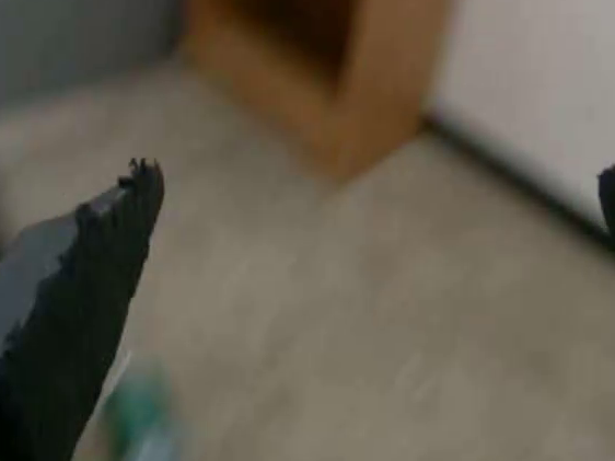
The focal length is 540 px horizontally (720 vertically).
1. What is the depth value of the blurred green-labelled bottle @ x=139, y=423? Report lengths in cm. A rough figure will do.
52 cm from the camera.
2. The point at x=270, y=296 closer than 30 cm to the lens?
No
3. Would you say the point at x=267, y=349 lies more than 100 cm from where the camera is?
No
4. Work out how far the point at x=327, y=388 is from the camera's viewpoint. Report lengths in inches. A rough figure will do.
It's about 26 in away.
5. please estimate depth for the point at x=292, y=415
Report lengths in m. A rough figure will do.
It's roughly 0.63 m from the lens.
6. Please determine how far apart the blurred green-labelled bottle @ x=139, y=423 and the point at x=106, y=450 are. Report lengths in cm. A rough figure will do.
Straight line: 5 cm.
